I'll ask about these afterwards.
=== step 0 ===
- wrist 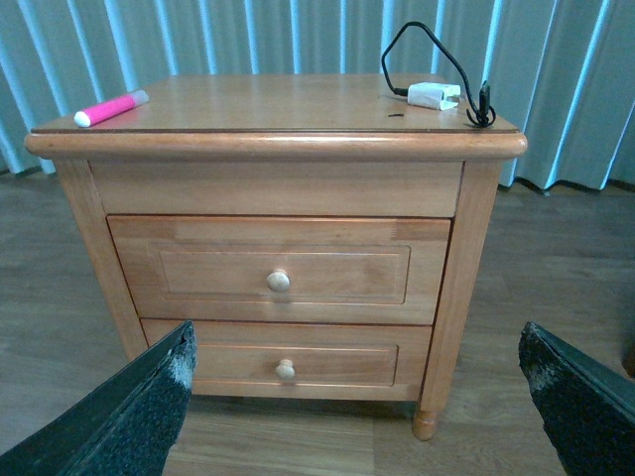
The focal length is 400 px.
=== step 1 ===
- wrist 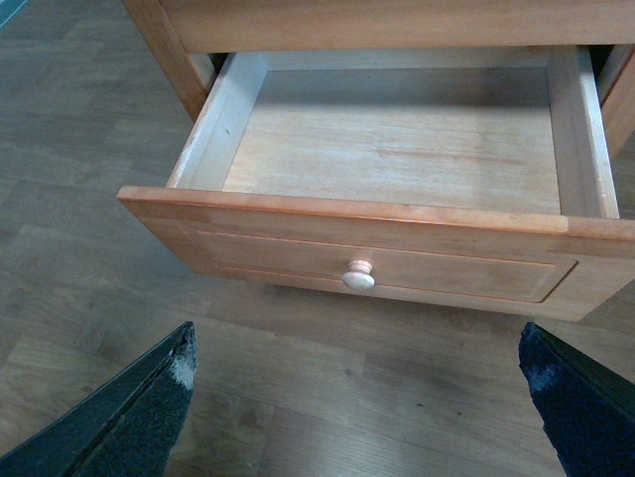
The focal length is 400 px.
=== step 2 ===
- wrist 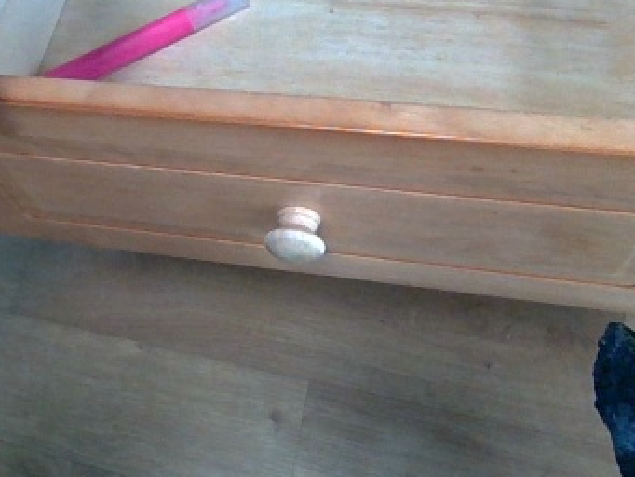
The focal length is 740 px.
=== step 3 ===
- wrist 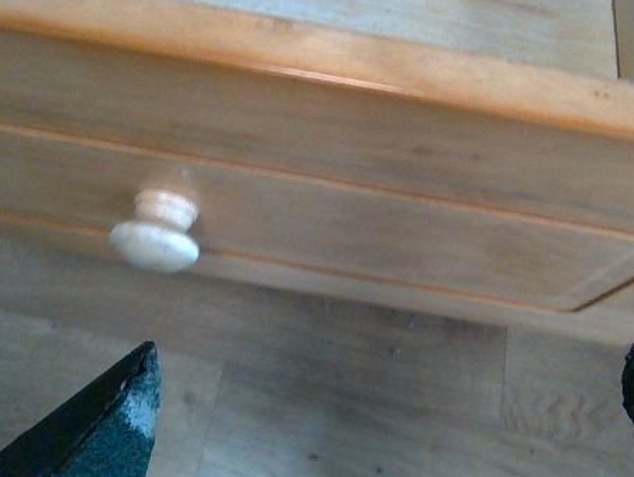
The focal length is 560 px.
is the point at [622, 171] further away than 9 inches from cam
no

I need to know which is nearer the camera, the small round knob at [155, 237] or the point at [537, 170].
Of the small round knob at [155, 237] and the point at [537, 170], nearest the camera position is the point at [537, 170].

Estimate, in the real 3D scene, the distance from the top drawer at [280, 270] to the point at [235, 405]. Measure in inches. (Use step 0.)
The actual distance between the top drawer at [280, 270] and the point at [235, 405] is close to 14.1 inches.

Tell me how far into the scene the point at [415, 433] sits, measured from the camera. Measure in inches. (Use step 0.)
Relative to the camera, the point at [415, 433] sits at a depth of 24.6 inches.

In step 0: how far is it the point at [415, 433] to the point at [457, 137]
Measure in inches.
The segment joining the point at [415, 433] and the point at [457, 137] has a length of 19.0 inches.

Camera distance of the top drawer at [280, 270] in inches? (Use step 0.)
The top drawer at [280, 270] lies at roughly 17.7 inches from the camera.

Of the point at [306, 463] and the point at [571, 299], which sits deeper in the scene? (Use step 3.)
Given the point at [306, 463] and the point at [571, 299], the farther one from the lens is the point at [306, 463].

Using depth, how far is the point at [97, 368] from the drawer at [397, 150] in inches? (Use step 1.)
A string stretched from the point at [97, 368] to the drawer at [397, 150] would measure 24.6 inches.

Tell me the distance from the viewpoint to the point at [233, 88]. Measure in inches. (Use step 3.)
The distance between the lens and the point at [233, 88] is 4.4 inches.

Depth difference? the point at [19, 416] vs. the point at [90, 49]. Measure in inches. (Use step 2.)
From the viewpoint, the point at [19, 416] is farther than the point at [90, 49] by approximately 8.6 inches.

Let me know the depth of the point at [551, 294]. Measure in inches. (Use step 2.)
The distance from the camera to the point at [551, 294] is 14.0 inches.

